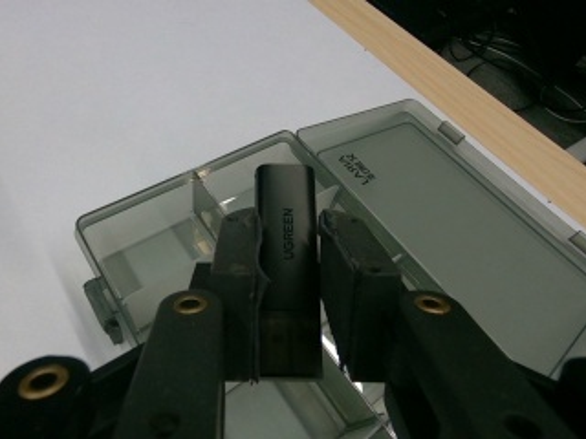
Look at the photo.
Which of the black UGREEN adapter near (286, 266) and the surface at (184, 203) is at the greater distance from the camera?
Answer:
The surface at (184, 203) is further.
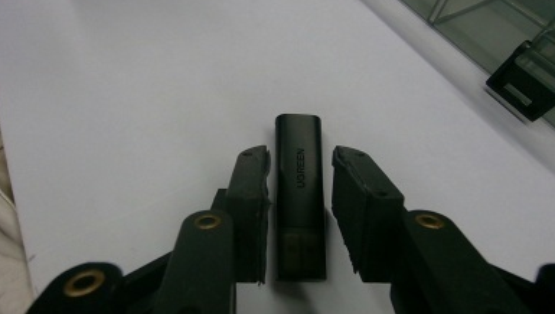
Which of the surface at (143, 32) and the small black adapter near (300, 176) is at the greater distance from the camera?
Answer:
The surface at (143, 32) is further.
